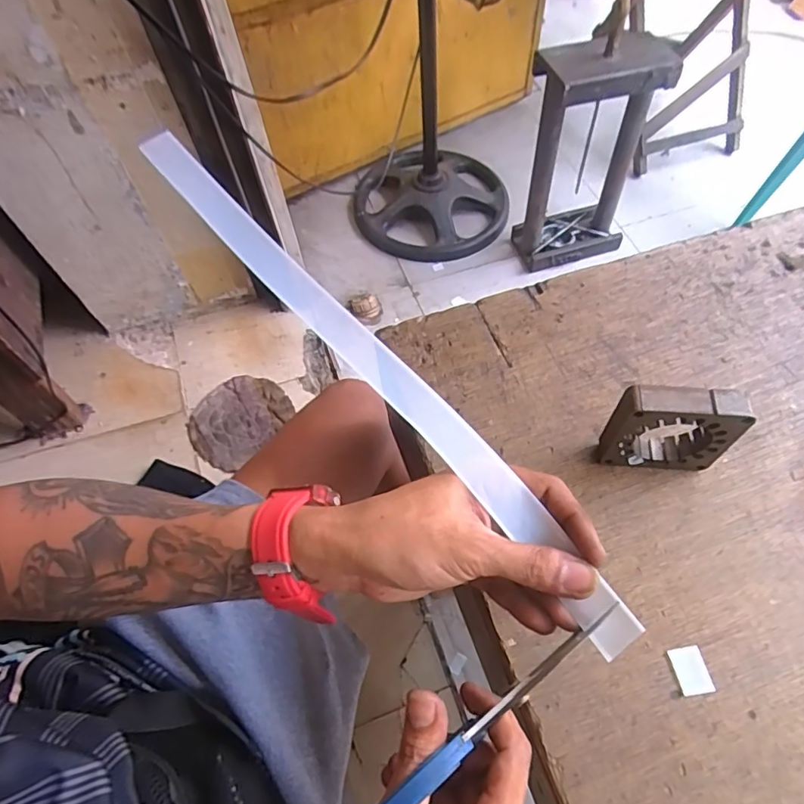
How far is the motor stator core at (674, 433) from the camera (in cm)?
34.0
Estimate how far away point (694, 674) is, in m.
0.30
